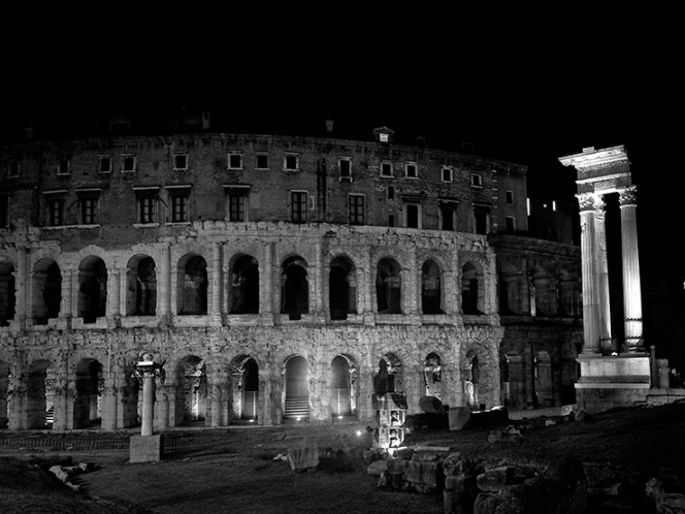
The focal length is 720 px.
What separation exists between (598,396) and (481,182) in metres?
16.8

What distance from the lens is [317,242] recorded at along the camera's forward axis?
36750 mm

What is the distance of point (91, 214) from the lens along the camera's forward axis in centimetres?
3758

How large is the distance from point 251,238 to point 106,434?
38.0ft

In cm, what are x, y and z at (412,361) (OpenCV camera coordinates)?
(367, 553, 3781)

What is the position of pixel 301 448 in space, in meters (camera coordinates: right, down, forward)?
(-1.13, 5.32, 19.89)

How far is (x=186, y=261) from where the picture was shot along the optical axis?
122ft

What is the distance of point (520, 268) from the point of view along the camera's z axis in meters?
43.2

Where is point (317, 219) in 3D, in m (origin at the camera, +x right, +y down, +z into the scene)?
(-1.32, -1.97, 37.44)

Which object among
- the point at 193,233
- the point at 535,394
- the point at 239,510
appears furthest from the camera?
the point at 535,394

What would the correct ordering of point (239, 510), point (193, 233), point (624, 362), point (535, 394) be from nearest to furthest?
point (239, 510), point (624, 362), point (193, 233), point (535, 394)

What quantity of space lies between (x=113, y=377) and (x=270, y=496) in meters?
21.6

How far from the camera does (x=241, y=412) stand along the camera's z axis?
127 ft

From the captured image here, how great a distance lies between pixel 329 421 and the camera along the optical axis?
35607 mm

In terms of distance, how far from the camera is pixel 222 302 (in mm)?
36143

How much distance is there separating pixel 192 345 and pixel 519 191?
2182cm

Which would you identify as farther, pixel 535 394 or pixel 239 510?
pixel 535 394

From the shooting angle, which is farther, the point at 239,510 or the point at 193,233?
the point at 193,233

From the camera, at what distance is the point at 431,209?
40.0 metres

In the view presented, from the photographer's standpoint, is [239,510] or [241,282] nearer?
[239,510]

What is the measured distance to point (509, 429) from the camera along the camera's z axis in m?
23.1

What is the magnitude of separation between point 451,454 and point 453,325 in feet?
75.8

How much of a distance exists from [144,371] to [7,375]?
1676 cm
